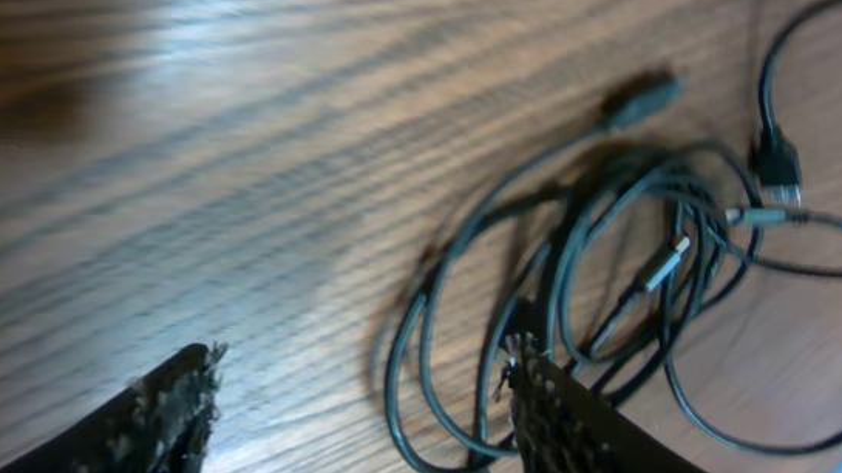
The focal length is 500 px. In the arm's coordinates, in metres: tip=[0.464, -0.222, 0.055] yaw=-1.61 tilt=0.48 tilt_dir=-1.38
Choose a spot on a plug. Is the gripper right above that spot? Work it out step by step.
Plug: at (776, 166)
Where the gripper would land: (273, 247)
Gap right in the image ≈ 0.249 m
Gap up in the image ≈ -0.003 m
Image right, in the arm's axes = (cos(yaw), sin(yaw)) = (cos(-1.61), sin(-1.61)) = (-0.039, -0.999)
Image up, in the arm's axes = (-sin(yaw), cos(yaw)) = (0.999, -0.039)
Move = gap right × image right + gap up × image up = 0.249 × (-0.039, -0.999) + (-0.003) × (0.999, -0.039) = (-0.013, -0.249) m
Target = tip + move = (0.464, -0.222) + (-0.013, -0.249) = (0.451, -0.471) m
Distance to move = √((-0.013)² + (-0.249)²) = 0.249 m
Lined up (within 0.02 m)? 0.249 ≥ 0.02, so no
